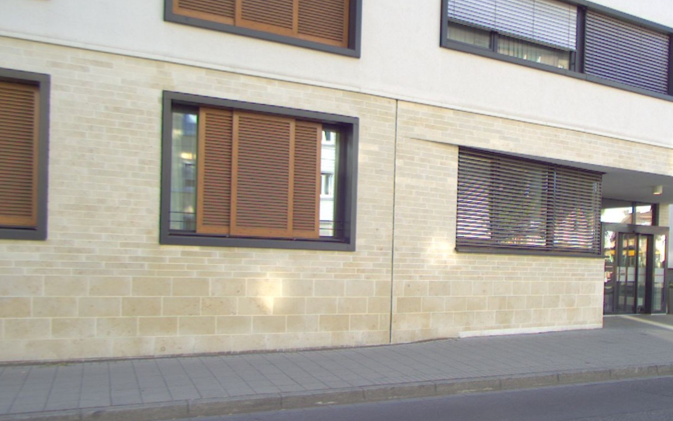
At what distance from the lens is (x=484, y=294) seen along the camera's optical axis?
10.7 metres

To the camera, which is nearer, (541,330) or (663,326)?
(541,330)

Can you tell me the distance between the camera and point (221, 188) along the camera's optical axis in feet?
28.9

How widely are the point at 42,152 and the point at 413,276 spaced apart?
19.1ft

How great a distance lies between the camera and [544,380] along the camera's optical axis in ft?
25.0

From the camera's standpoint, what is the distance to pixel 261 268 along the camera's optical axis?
344 inches

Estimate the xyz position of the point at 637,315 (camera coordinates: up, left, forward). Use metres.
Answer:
(-2.65, -7.94, 14.67)

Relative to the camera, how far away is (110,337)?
7.90m

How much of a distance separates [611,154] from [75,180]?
10131 mm

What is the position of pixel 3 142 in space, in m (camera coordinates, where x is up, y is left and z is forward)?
(0.83, 4.36, 7.85)

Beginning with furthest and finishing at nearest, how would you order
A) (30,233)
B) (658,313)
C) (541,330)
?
(658,313), (541,330), (30,233)

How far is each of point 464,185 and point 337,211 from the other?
2706 millimetres

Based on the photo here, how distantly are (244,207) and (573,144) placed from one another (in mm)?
6821

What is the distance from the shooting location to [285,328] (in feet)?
29.0

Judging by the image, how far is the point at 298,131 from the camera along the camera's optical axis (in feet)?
30.9

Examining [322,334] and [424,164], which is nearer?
[322,334]

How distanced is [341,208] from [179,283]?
2.90 metres

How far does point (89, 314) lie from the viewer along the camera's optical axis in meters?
7.80

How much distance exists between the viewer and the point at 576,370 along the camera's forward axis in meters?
7.90

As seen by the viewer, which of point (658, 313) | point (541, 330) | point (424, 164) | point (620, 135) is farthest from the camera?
point (658, 313)

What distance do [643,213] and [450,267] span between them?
1160 centimetres

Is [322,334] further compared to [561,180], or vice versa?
[561,180]

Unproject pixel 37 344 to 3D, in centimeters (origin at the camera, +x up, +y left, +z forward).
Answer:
(-169, 391, 758)
